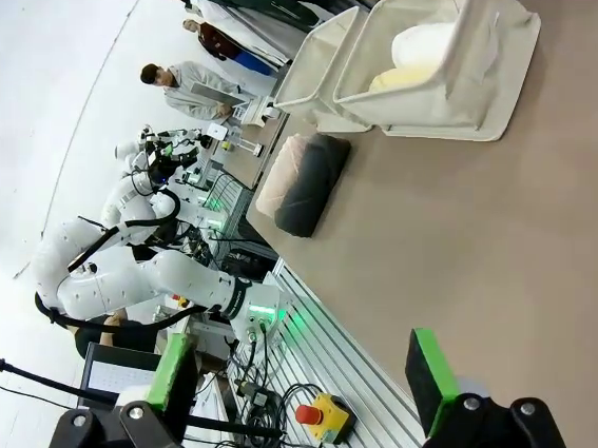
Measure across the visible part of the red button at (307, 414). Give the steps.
Actual size ≈ 5.0 cm
Endpoints: (295, 414), (322, 414)
Size in pixels = 322 - 295 = 27 px
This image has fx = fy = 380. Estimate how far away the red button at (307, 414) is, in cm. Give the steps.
Distance from the camera = focal length * actual size / size in pixels = 380 * 5.0 / 27 = 70.4 cm
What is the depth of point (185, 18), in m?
4.55
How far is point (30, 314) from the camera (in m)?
3.22
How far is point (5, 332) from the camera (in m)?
2.74
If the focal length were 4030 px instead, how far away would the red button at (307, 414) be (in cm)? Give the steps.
Distance from the camera = focal length * actual size / size in pixels = 4030 * 5.0 / 27 = 746.3 cm
